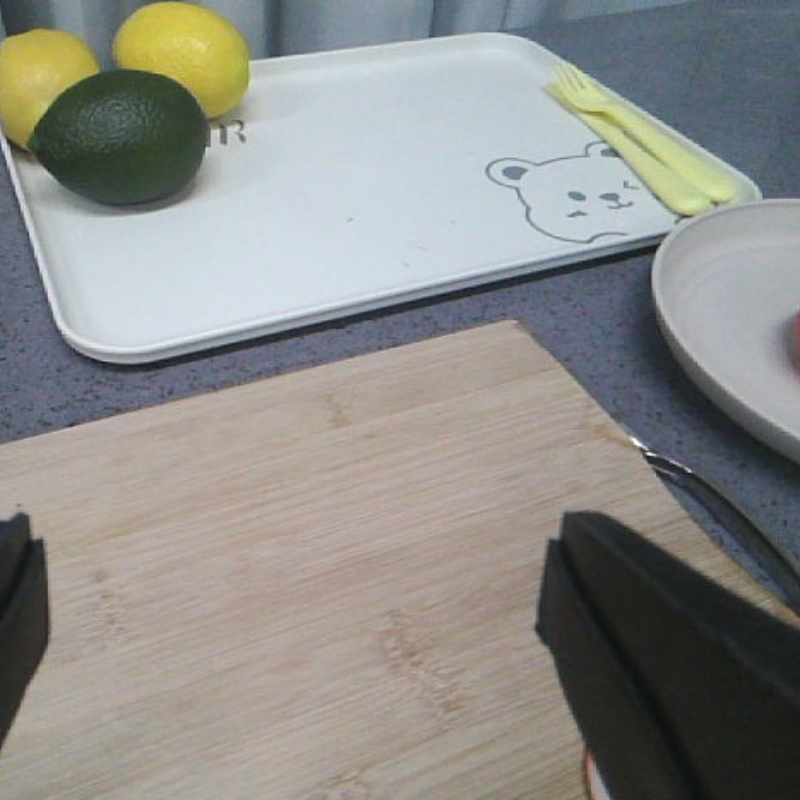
<question>Would tapping the plate @ column 734, row 273 from the right move it closer to the middle of the image?</question>
<answer>Yes</answer>
<question>Suppose a sheet of paper hides the photo's right half. Would most of the plate @ column 734, row 273 be hidden?</question>
<answer>Yes</answer>
